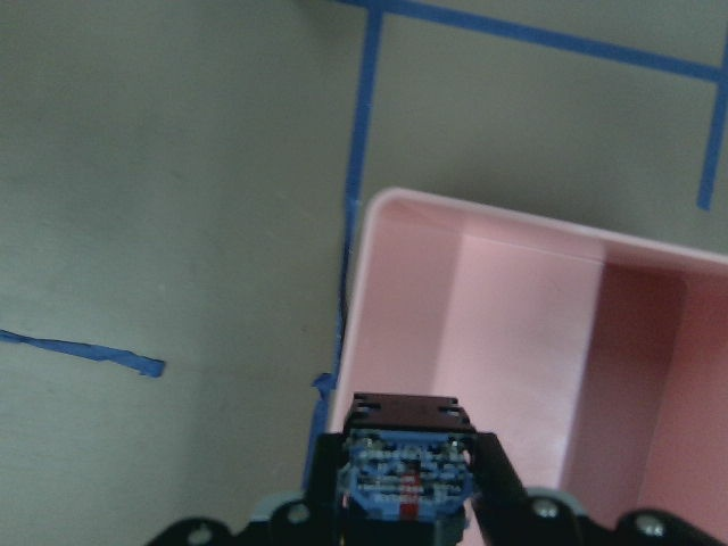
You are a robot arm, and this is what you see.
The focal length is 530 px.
does the spot at pixel x=181, y=79 sit further than 21 cm away from the lens Answer: Yes.
Roughly how far is the spot at pixel x=157, y=46 from the spot at pixel x=584, y=418 in the actual scene in centimetres? Round it. Digits only. Answer: 36
From the camera, how far is the spot at pixel x=584, y=418 in centimetres? Round it. Digits only. Answer: 36
Need depth of the spot at pixel x=200, y=203 from the camera. Answer in centimetres. Round it. Digits only. Answer: 33
